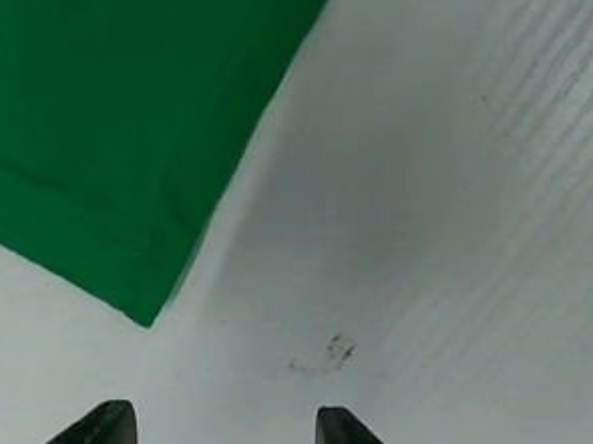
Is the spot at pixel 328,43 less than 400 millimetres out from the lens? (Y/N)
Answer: Y
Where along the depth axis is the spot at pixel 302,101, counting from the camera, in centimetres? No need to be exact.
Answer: 16 centimetres
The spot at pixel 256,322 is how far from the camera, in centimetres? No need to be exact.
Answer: 18 centimetres
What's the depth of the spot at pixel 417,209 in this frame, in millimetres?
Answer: 165 millimetres
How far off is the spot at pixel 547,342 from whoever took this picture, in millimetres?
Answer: 172 millimetres
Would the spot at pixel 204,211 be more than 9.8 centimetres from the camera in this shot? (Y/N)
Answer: Y
